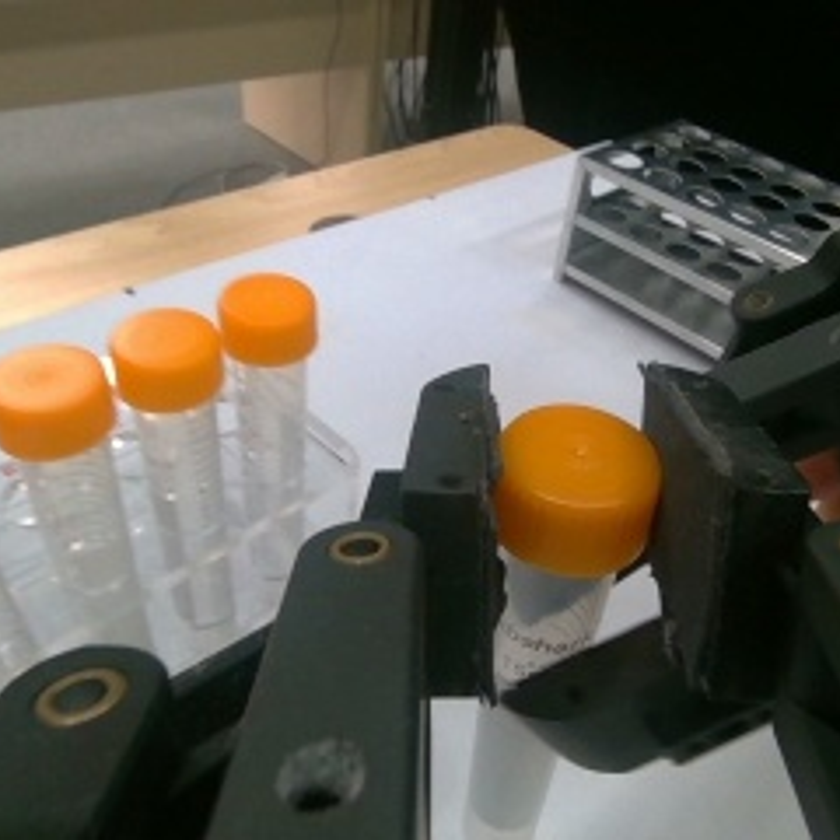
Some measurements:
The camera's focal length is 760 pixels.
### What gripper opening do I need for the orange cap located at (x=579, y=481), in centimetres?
~1.9 cm.

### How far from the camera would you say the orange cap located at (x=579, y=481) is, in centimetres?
~9.6 cm.

